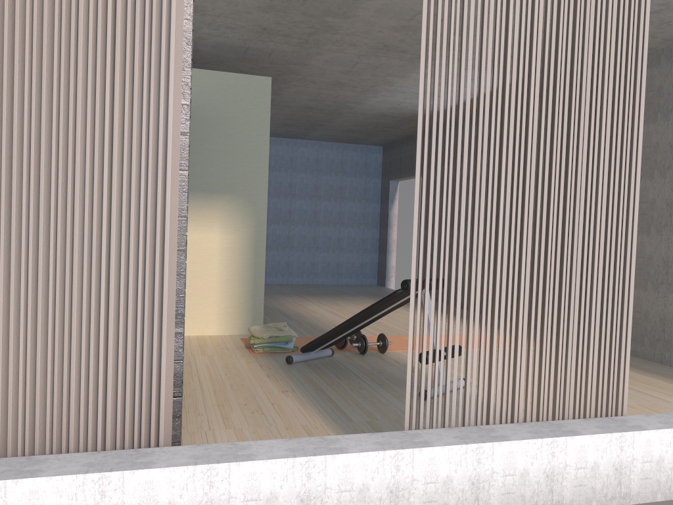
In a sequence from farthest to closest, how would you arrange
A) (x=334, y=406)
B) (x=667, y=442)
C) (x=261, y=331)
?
(x=261, y=331)
(x=334, y=406)
(x=667, y=442)

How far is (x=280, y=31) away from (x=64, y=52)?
3.44 metres

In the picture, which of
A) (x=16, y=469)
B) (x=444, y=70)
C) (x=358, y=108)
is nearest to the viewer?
(x=16, y=469)

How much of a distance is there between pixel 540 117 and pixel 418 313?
39.4 inches

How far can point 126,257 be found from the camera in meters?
2.03

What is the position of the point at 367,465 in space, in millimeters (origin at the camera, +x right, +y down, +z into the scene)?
(112, 764, 2087)

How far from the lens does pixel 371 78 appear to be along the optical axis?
21.4 feet

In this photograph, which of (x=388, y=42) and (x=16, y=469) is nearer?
(x=16, y=469)

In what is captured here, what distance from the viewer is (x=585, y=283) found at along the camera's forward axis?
8.42 feet

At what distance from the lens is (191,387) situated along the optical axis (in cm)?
377

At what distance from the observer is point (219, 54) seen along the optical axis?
229 inches

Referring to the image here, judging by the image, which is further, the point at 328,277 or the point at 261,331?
the point at 328,277

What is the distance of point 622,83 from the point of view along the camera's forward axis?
8.47ft

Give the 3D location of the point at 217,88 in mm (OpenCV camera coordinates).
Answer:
(-1129, -1552, 5516)

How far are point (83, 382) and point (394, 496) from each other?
3.84 ft

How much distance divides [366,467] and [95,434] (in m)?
0.96

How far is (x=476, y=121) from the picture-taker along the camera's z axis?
322 inches

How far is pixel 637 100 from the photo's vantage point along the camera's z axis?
2.61 meters

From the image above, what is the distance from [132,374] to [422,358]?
1116 millimetres

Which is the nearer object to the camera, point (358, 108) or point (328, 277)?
point (358, 108)

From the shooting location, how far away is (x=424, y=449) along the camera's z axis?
215 centimetres

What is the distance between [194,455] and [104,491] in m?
0.30

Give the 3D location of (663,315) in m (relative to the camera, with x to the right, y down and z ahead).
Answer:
(2.83, 0.55, 5.05)
